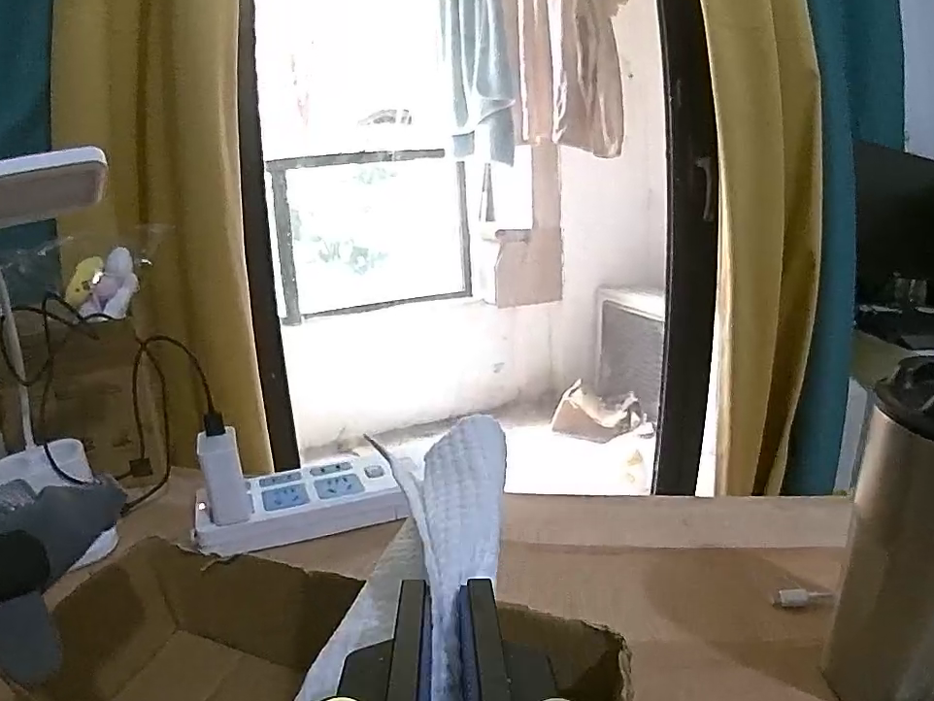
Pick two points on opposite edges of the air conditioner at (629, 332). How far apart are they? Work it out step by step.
True size ~ 44.2 cm
Endpoints: (627, 393), (632, 287)
Apparent size = sqrt((632 - 627)**2 + (393 - 287)**2) = 106 px
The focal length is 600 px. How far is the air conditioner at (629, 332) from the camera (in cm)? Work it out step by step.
Distance = focal length * true size / apparent size = 600 * 44.2 / 106 = 250.2 cm
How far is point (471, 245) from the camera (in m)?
2.346
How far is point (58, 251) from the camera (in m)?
0.443
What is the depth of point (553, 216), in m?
2.308
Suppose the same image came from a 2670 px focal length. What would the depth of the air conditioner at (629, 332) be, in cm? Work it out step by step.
Distance = focal length * true size / apparent size = 2670 * 44.2 / 106 = 1113.3 cm
